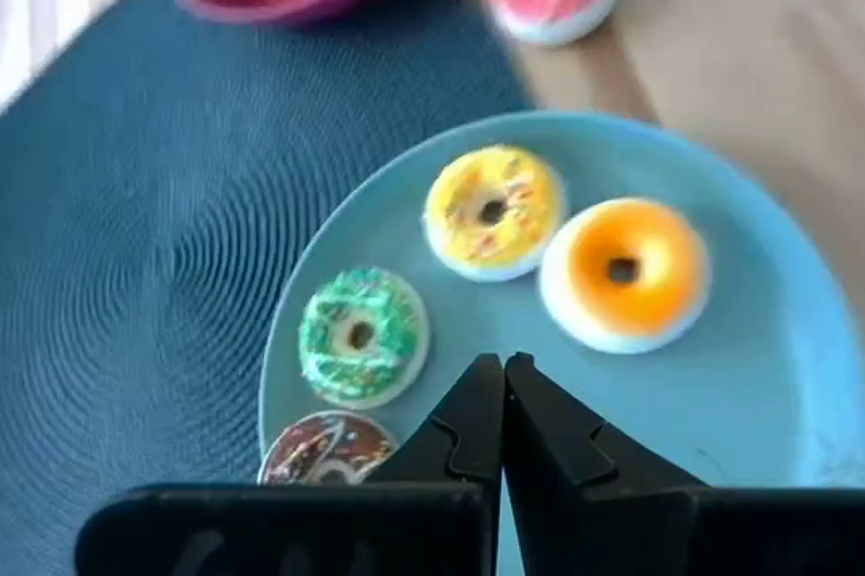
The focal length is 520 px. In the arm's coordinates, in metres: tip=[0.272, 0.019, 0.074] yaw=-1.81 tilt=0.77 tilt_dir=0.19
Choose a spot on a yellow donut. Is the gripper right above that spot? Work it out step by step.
Yellow donut: at (494, 210)
Going straight down, the gripper lands at: (573, 416)
Offset right in the image ≈ -0.017 m
Offset up in the image ≈ 0.068 m
Image right, in the arm's axes = (cos(yaw), sin(yaw)) = (cos(-1.81), sin(-1.81)) = (-0.237, -0.972)
Image up, in the arm's axes = (-sin(yaw), cos(yaw)) = (0.972, -0.237)
Move = offset right × image right + offset up × image up = -0.017 × (-0.237, -0.972) + 0.068 × (0.972, -0.237) = (0.070, 0.000) m
New position = tip + move = (0.272, 0.019) + (0.070, 0.000) = (0.342, 0.019) m
Distance to move = √(0.070² + 0.000²) = 0.070 m
Lined up (within 0.02 m)? 0.070 ≥ 0.02, so no
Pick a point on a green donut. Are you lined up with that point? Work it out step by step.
Green donut: at (366, 320)
Going straight down, the gripper lands at: (573, 416)
Offset right in the image ≈ -0.067 m
Offset up in the image ≈ 0.035 m
Image right, in the arm's axes = (cos(yaw), sin(yaw)) = (cos(-1.81), sin(-1.81)) = (-0.237, -0.972)
Image up, in the arm's axes = (-sin(yaw), cos(yaw)) = (0.972, -0.237)
Move = offset right × image right + offset up × image up = -0.067 × (-0.237, -0.972) + 0.035 × (0.972, -0.237) = (0.050, 0.057) m
New position = tip + move = (0.272, 0.019) + (0.050, 0.057) = (0.322, 0.076) m
Distance to move = √(0.050² + 0.057²) = 0.076 m
Lined up (within 0.02 m)? 0.076 ≥ 0.02, so no
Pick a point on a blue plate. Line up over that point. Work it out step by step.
Blue plate: at (742, 400)
Going straight down, the gripper lands at: (573, 416)
Offset right in the image ≈ 0.052 m
Offset up in the image ≈ 0.002 m
Image right, in the arm's axes = (cos(yaw), sin(yaw)) = (cos(-1.81), sin(-1.81)) = (-0.237, -0.972)
Image up, in the arm's axes = (-sin(yaw), cos(yaw)) = (0.972, -0.237)
Move = offset right × image right + offset up × image up = 0.052 × (-0.237, -0.972) + 0.002 × (0.972, -0.237) = (-0.010, -0.051) m
New position = tip + move = (0.272, 0.019) + (-0.010, -0.051) = (0.262, -0.032) m
Distance to move = √((-0.010)² + (-0.051)²) = 0.052 m
Lined up before moving (within 0.02 m)? 0.052 ≥ 0.02, so no
